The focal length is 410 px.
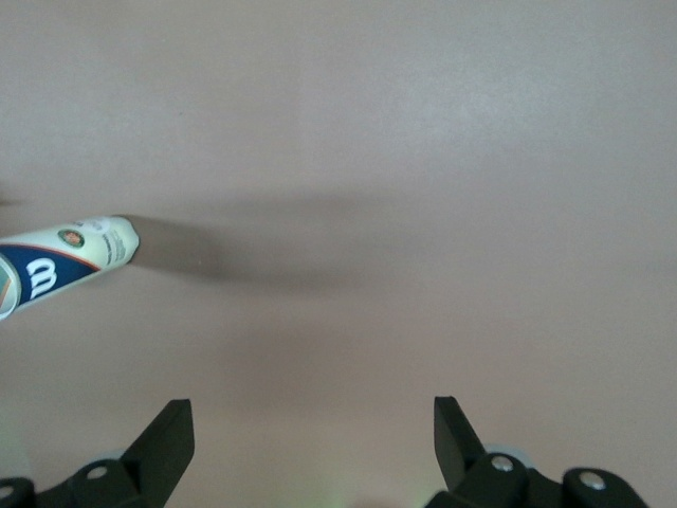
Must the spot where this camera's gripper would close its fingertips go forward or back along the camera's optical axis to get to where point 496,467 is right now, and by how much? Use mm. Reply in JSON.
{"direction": "back", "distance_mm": 62}

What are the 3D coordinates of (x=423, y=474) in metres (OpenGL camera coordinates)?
(0.129, -0.342, -0.635)

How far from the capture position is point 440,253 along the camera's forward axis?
54.0 cm

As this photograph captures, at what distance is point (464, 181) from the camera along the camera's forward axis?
0.513 m

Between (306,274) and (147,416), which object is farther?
(147,416)

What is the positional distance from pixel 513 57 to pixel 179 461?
0.516m

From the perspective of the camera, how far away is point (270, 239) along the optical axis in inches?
22.08

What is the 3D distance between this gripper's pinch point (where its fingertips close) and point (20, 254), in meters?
0.387

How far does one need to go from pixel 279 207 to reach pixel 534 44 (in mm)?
362

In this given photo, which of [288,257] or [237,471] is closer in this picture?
[288,257]

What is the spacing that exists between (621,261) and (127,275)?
678mm

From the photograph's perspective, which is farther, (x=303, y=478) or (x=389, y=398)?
(x=303, y=478)

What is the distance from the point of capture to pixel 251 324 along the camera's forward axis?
1.960 feet

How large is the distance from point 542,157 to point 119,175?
555 millimetres

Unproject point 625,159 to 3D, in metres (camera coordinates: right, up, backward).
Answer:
(0.341, 0.115, -0.485)

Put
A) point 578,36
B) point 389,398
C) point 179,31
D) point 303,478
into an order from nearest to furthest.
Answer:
point 578,36 < point 179,31 < point 389,398 < point 303,478

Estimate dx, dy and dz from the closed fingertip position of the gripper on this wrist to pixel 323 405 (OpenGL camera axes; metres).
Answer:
(-0.016, -0.169, -0.458)

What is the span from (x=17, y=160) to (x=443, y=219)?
23.43 inches

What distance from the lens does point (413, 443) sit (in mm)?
623

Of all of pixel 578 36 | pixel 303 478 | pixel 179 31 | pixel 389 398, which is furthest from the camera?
pixel 303 478

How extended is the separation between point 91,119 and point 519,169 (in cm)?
56.1

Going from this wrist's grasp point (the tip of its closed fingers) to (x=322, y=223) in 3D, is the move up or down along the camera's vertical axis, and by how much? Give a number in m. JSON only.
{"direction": "up", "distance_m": 0.102}

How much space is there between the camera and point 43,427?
69.3 cm

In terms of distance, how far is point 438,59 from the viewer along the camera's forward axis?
480 mm

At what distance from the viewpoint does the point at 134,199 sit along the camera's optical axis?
567 millimetres

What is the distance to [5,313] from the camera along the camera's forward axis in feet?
1.271

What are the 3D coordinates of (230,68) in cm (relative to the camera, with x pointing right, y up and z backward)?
(-13.8, 23.4, -50.8)
